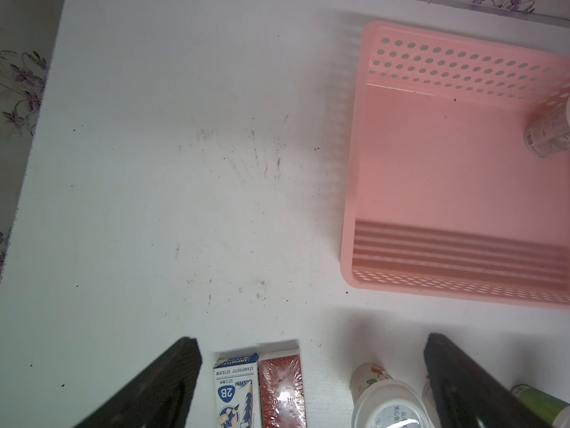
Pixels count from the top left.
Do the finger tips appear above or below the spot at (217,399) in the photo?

Above.

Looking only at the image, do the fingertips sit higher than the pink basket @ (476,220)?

No.

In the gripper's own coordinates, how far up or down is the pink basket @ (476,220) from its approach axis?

6.6 cm down.

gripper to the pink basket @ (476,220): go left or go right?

Right.

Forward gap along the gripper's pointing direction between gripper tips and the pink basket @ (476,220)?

21.5 cm.

